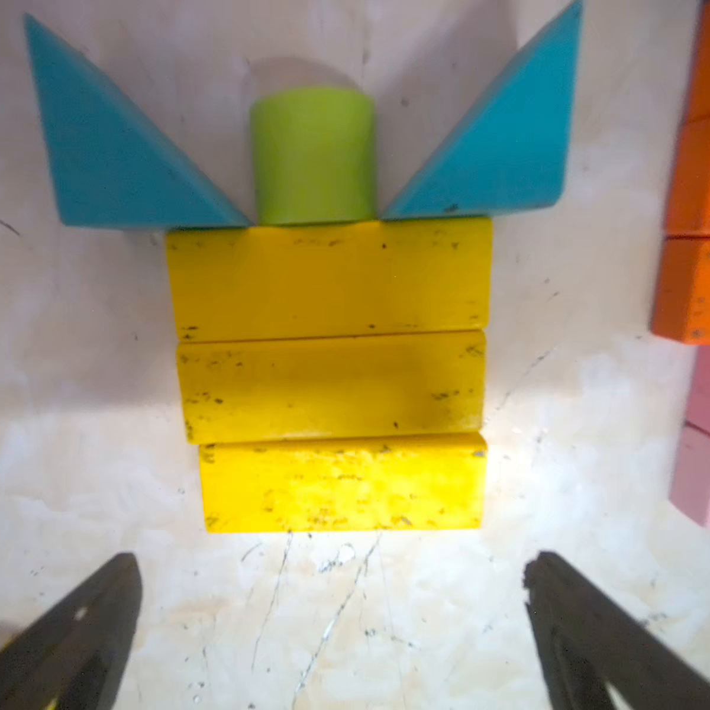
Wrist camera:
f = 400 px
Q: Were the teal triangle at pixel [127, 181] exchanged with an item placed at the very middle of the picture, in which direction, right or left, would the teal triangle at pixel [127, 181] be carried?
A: right
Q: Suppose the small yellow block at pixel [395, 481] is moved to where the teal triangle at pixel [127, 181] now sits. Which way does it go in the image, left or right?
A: left
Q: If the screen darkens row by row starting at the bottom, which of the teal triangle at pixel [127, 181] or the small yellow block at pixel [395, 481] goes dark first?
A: the small yellow block
